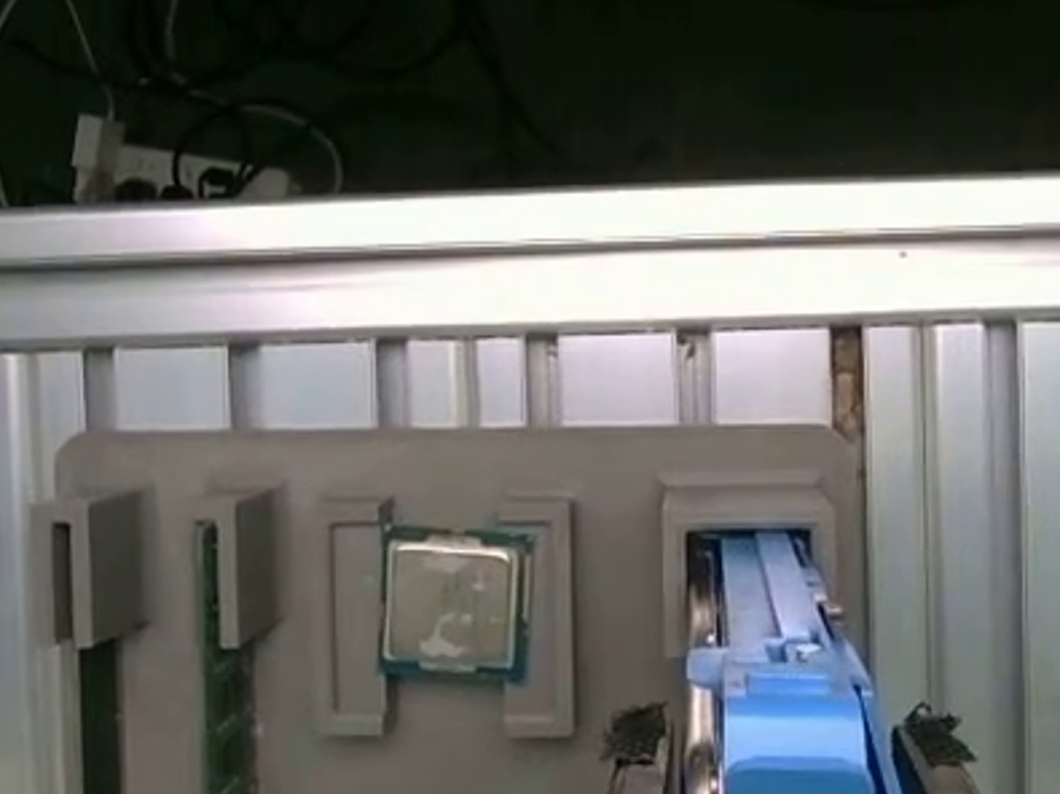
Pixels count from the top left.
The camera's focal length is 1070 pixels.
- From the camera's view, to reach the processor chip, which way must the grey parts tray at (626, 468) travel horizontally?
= left
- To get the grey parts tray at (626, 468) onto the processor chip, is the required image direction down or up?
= down
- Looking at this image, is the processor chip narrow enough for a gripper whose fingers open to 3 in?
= Yes
